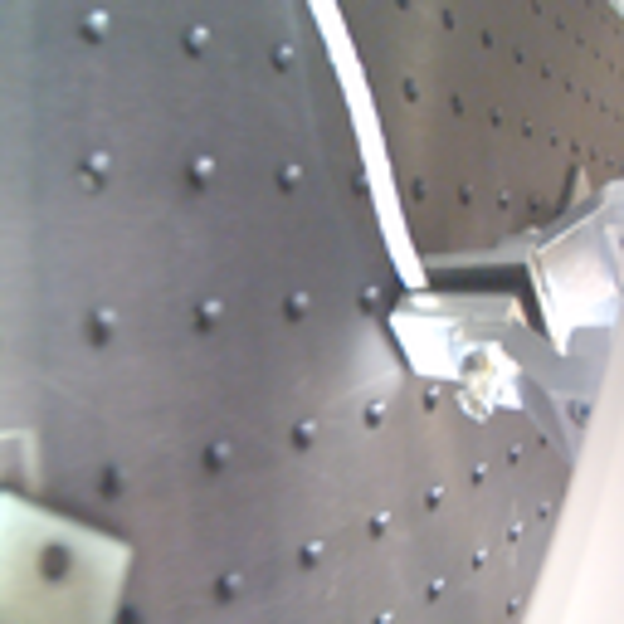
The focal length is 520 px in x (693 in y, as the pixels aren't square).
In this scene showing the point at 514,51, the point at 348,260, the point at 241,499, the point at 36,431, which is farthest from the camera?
the point at 514,51

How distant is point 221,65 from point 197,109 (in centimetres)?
1.1

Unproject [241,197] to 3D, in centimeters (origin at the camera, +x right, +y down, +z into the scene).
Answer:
(-1.6, -2.1, 11.9)

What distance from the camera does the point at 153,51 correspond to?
4.19 inches

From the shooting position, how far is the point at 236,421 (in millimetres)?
117

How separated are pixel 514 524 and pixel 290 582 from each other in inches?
4.09

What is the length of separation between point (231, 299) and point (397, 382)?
55mm

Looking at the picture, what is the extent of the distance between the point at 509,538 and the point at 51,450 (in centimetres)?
16.4

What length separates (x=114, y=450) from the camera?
100 mm

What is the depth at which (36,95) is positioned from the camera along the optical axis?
0.300ft

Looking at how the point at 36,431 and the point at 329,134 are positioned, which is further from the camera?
the point at 329,134

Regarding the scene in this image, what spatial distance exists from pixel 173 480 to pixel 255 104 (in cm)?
6.9

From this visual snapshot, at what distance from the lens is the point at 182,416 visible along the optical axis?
109 millimetres

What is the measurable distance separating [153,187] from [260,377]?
0.135 feet

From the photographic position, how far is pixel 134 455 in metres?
0.103

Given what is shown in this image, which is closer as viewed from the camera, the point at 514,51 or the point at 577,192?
the point at 514,51

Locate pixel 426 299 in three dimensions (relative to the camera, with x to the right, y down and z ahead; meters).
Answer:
(0.032, -0.003, 0.139)

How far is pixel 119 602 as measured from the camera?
0.327 feet

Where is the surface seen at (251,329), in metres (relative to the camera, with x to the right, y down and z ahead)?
(-0.013, 0.002, 0.120)

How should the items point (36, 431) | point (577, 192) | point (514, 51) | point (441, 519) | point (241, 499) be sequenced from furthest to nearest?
point (577, 192)
point (514, 51)
point (441, 519)
point (241, 499)
point (36, 431)

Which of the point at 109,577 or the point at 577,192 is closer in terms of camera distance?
the point at 109,577

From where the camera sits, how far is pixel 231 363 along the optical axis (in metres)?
0.117

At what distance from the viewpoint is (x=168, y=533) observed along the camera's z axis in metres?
0.107
